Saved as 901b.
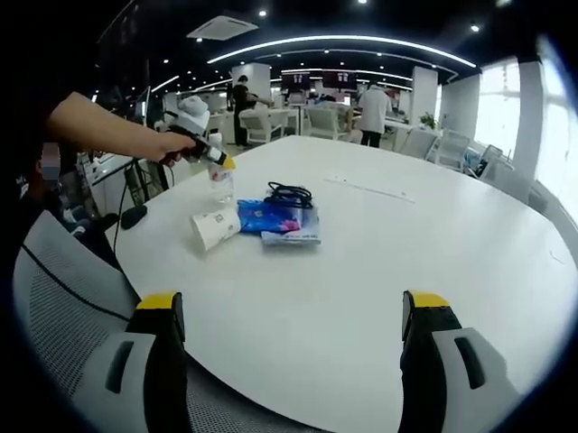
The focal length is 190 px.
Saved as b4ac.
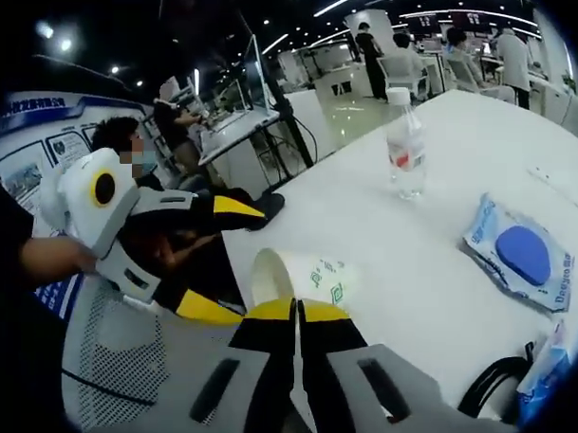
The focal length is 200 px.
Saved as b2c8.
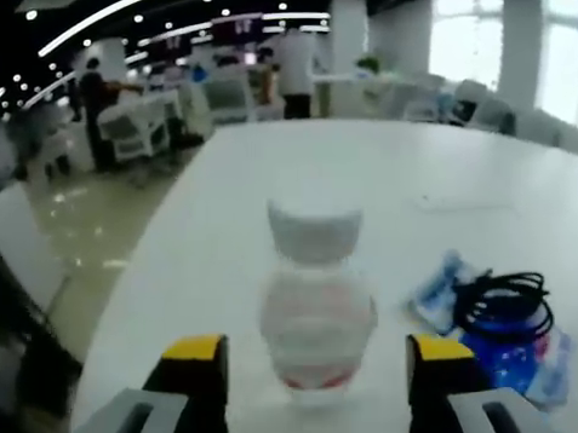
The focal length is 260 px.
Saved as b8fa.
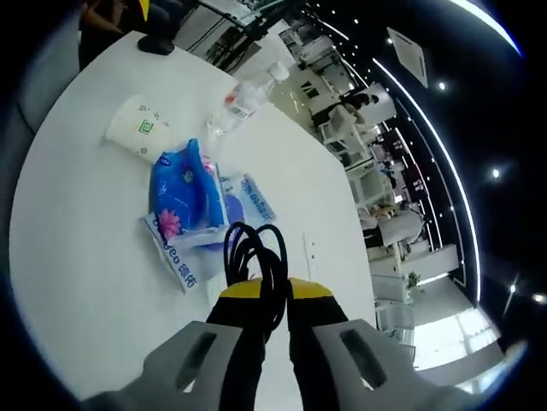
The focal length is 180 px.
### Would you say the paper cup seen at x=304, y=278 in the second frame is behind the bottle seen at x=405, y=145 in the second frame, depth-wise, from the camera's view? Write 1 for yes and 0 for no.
0

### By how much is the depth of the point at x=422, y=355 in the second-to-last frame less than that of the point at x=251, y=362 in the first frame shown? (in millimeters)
94 mm.

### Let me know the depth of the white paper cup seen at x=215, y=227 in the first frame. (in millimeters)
Approx. 317 mm.

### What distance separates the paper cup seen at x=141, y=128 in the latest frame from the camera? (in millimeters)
Approx. 152 mm.

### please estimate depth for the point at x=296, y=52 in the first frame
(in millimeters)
Approx. 4110 mm.

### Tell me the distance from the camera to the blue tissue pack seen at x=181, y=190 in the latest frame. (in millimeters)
Approx. 207 mm.

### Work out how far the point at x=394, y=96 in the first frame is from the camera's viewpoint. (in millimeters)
Approx. 4468 mm.

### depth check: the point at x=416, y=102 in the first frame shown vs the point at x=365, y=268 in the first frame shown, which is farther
The point at x=416, y=102 in the first frame shown.

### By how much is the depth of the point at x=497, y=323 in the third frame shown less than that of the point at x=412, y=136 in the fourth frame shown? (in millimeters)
4190 mm.

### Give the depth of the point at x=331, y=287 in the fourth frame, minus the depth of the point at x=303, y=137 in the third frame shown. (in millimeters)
-249 mm.

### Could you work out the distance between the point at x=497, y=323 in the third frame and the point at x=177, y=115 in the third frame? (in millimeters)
Approx. 3625 mm.

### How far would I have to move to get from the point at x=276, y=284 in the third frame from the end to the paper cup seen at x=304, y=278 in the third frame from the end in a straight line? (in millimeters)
Approx. 31 mm.

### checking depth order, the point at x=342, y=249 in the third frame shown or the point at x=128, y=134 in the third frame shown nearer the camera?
The point at x=342, y=249 in the third frame shown.

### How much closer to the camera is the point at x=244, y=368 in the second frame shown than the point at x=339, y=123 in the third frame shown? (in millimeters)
789 mm.

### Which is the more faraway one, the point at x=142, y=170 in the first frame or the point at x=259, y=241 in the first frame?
The point at x=142, y=170 in the first frame.

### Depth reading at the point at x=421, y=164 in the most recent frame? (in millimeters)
Approx. 4344 mm.

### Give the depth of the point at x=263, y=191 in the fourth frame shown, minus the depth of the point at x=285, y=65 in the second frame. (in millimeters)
-3885 mm.

